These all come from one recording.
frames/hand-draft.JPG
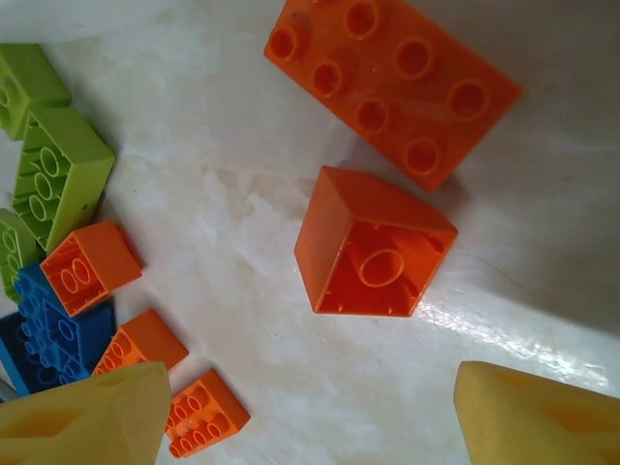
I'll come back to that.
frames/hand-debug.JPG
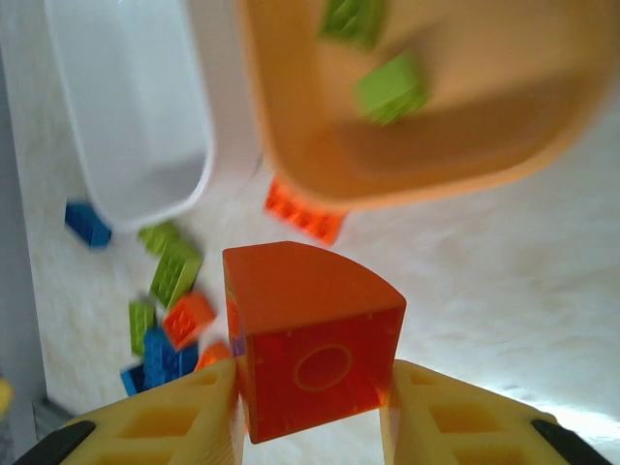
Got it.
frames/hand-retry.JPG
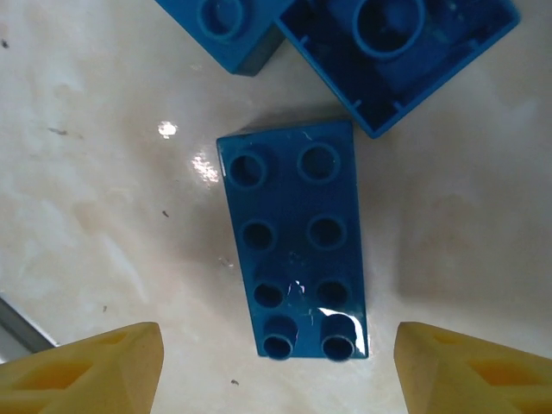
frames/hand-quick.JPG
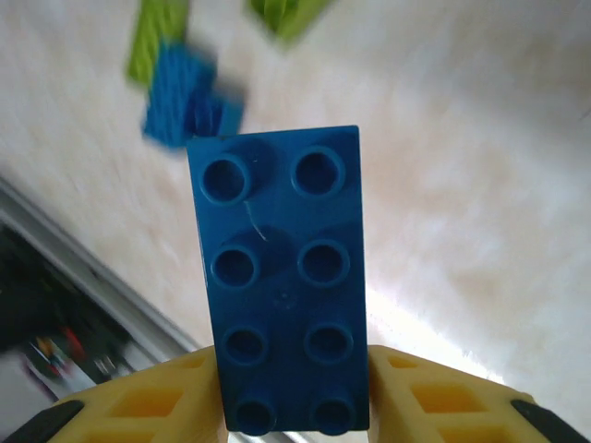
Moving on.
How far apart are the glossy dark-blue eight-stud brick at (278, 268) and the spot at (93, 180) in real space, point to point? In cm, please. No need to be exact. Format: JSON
{"estimate_cm": 30}
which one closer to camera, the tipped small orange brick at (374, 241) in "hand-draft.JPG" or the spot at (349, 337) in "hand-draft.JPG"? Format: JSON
{"estimate": "tipped small orange brick at (374, 241) in \"hand-draft.JPG\""}
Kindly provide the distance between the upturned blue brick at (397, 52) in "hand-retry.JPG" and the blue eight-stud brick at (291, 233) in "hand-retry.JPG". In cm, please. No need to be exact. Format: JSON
{"estimate_cm": 4}
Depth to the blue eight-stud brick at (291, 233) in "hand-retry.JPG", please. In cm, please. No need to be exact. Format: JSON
{"estimate_cm": 8}
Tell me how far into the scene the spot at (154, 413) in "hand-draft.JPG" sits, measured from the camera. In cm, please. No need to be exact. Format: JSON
{"estimate_cm": 9}
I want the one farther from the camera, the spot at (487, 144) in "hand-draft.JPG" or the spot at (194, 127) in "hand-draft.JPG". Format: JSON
{"estimate": "spot at (194, 127) in \"hand-draft.JPG\""}
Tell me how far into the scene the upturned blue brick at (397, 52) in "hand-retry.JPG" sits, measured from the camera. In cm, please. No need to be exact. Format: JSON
{"estimate_cm": 6}
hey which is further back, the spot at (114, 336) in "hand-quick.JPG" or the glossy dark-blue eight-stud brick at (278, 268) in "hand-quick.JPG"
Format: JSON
{"estimate": "spot at (114, 336) in \"hand-quick.JPG\""}
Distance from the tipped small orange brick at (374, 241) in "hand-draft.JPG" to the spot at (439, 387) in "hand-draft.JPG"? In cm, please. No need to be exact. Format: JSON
{"estimate_cm": 6}
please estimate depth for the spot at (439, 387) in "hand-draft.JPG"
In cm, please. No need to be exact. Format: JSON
{"estimate_cm": 13}
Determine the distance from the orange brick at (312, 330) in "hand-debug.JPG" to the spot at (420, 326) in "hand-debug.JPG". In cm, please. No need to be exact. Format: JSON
{"estimate_cm": 19}
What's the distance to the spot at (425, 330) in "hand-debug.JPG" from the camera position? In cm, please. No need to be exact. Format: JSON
{"estimate_cm": 25}
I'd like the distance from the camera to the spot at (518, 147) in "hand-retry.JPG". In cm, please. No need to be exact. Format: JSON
{"estimate_cm": 8}
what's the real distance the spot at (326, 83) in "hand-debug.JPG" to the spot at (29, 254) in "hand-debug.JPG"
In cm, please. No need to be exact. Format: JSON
{"estimate_cm": 56}
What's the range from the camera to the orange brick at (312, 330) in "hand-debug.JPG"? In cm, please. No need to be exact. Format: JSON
{"estimate_cm": 8}
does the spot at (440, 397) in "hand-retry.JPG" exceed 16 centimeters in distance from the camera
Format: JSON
{"estimate": false}
